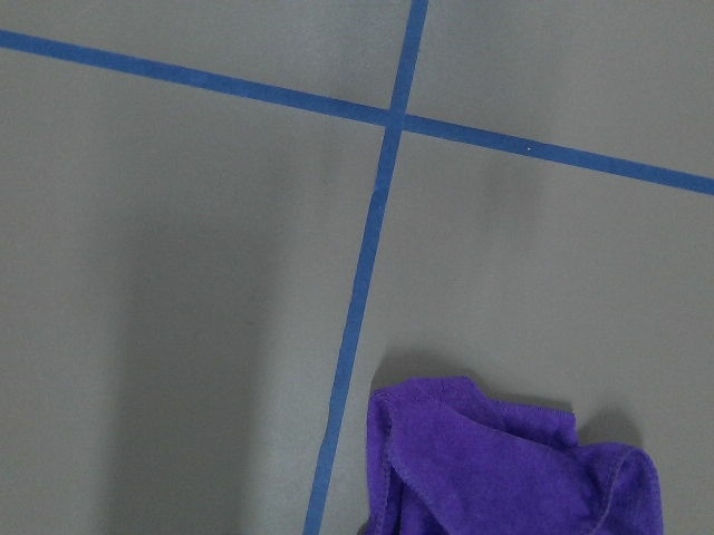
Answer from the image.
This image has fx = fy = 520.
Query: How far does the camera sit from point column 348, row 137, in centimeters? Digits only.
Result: 30.2
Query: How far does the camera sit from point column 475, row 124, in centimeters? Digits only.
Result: 30.2
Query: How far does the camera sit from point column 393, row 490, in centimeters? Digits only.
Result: 29.3
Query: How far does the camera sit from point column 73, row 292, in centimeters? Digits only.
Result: 30.7
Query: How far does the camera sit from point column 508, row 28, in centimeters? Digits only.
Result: 29.9
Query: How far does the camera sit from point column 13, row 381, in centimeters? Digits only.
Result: 30.9
